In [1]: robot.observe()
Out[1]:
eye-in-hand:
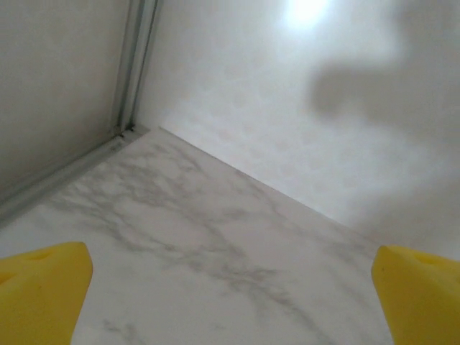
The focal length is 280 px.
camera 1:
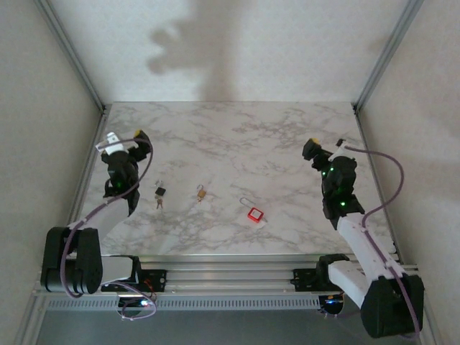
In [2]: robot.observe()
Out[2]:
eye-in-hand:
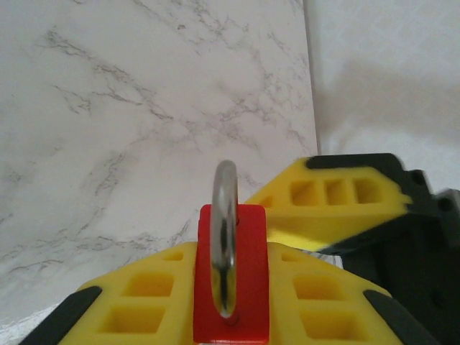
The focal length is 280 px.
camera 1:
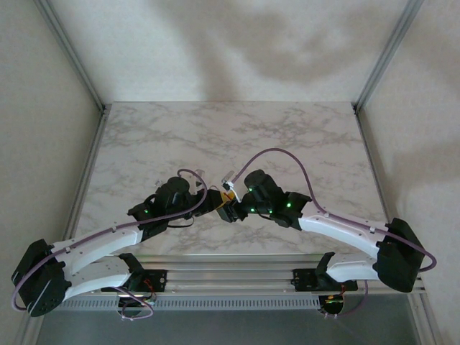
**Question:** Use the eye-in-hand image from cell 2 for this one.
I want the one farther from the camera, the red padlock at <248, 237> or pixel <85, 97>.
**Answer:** pixel <85, 97>

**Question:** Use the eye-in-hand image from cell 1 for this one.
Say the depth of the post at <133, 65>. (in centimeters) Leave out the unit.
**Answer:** 46.9

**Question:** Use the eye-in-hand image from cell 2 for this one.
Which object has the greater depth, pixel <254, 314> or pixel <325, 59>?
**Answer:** pixel <325, 59>

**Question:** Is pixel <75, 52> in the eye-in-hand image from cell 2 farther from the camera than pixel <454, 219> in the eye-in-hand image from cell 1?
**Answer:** no

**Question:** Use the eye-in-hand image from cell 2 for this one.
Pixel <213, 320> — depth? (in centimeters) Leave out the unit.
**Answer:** 7.3

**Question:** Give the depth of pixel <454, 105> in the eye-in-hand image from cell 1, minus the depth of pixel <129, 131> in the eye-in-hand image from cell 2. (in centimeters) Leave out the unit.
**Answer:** 11.9

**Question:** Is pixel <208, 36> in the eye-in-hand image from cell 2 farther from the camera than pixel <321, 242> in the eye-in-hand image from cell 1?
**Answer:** no

